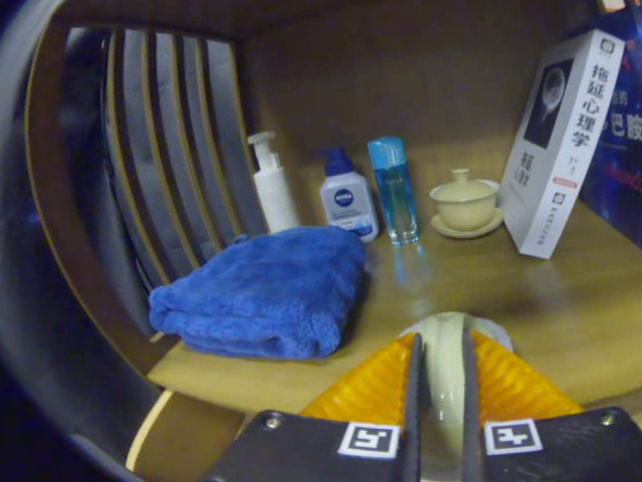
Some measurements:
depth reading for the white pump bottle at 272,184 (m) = 0.422
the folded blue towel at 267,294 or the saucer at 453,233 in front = folded blue towel
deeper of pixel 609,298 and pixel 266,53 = pixel 266,53
